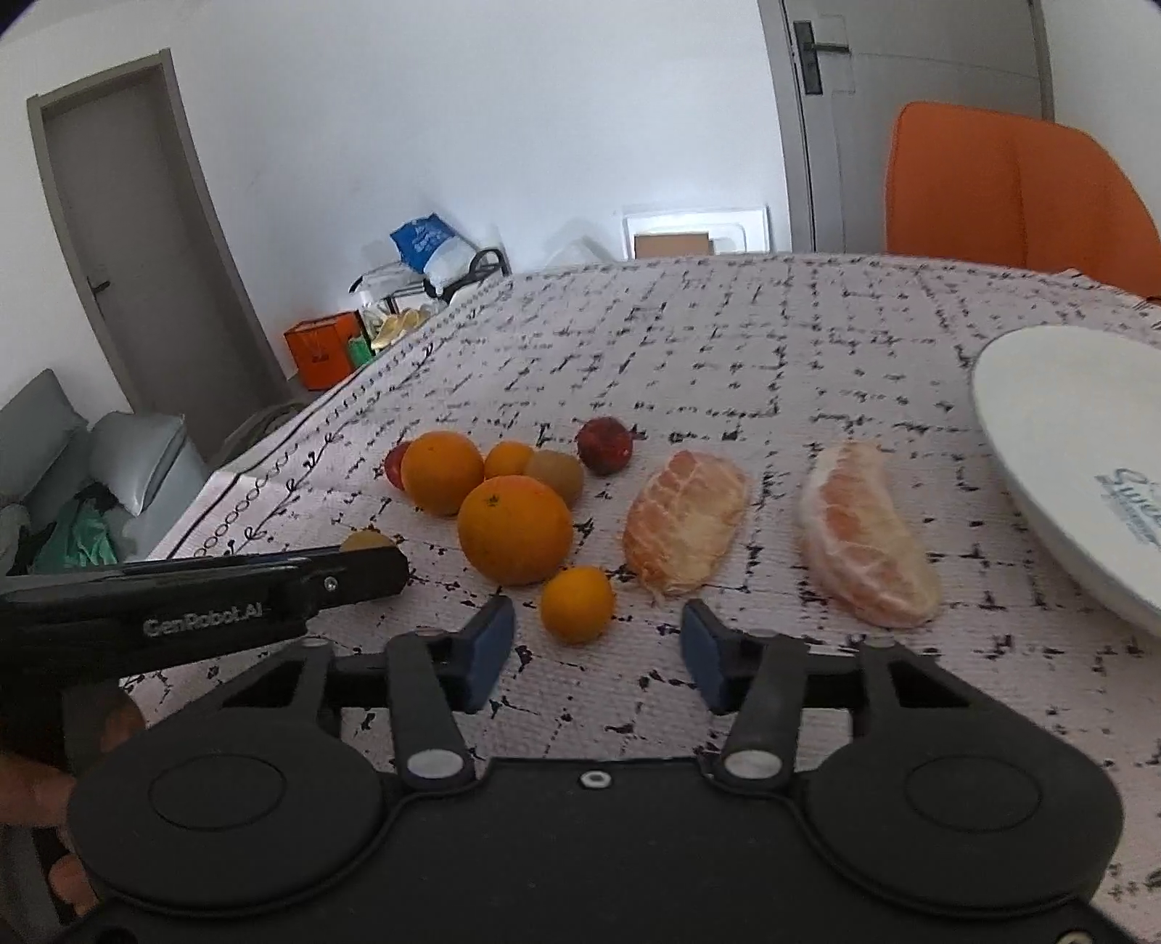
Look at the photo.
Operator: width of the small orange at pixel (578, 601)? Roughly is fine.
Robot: 1 inch.
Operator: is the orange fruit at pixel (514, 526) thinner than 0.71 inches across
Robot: No.
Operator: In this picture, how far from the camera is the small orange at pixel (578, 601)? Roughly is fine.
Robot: 7 inches.
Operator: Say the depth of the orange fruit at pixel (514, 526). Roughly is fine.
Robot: 7 inches.
